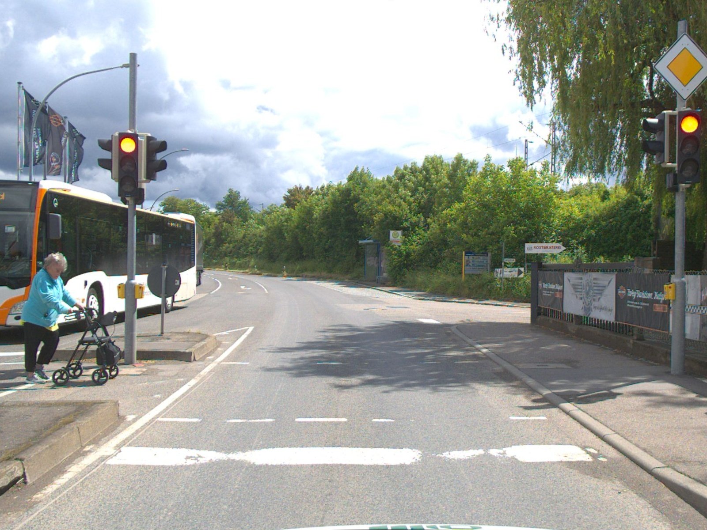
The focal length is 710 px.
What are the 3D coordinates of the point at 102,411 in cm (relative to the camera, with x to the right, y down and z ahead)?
(-225, 125, 654)

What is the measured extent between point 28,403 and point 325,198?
6933 centimetres

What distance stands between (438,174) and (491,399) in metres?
42.7

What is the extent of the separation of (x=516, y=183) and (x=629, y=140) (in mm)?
15754

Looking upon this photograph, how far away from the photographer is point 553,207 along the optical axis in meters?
35.2

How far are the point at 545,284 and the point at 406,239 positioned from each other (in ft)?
96.3

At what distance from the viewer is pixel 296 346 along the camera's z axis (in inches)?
515

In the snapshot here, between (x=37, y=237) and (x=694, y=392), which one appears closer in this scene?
(x=694, y=392)

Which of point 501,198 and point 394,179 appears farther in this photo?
point 394,179

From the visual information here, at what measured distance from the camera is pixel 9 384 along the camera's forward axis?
29.3ft

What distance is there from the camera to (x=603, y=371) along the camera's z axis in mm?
9329

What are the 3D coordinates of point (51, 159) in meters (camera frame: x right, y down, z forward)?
(-13.48, -4.50, 32.56)

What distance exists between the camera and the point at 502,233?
37702 millimetres

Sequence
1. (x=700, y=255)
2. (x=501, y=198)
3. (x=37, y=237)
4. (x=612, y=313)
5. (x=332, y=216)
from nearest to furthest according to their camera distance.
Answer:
(x=612, y=313), (x=37, y=237), (x=700, y=255), (x=501, y=198), (x=332, y=216)

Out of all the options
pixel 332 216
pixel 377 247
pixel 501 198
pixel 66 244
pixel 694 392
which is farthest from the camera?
pixel 332 216

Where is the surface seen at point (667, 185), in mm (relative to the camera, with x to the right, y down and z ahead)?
(8813, -2130, 19663)

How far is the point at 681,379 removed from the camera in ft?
27.7

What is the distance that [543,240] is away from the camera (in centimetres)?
3629

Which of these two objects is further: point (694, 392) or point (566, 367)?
point (566, 367)

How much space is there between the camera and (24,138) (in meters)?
28.8

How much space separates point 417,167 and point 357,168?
12520 millimetres

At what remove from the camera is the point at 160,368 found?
33.3ft

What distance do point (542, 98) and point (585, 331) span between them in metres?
6.65
